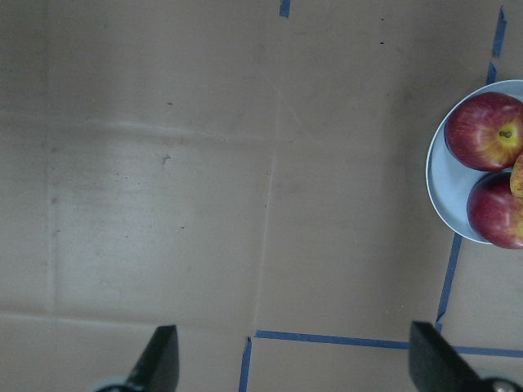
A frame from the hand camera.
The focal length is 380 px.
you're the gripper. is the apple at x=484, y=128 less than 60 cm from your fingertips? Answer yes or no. Yes.
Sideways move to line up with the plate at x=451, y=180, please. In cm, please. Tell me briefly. 20.3 cm right, approximately.
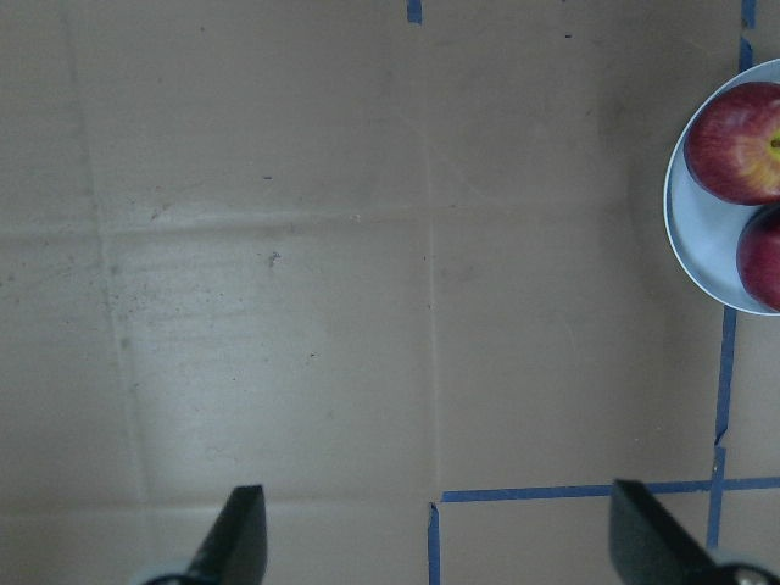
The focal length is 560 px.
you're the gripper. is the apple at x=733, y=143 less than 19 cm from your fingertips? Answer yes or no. No.
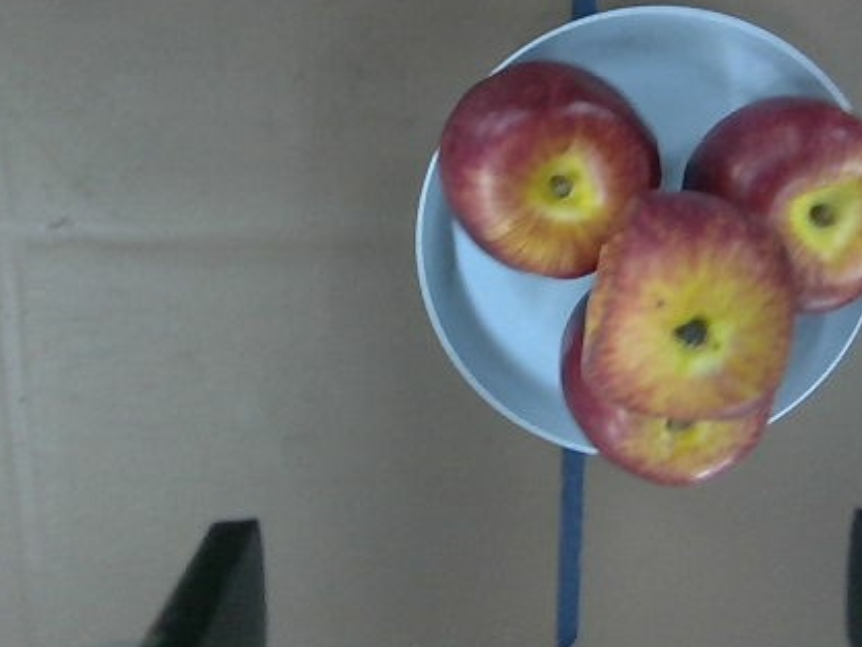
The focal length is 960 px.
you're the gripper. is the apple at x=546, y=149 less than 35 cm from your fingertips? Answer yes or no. Yes.
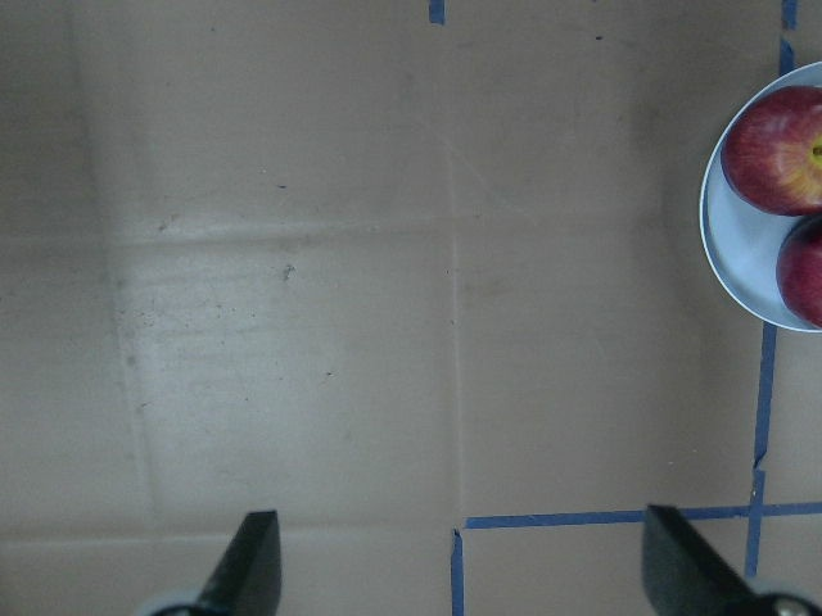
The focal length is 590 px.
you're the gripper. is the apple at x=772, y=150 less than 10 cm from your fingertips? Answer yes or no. No.
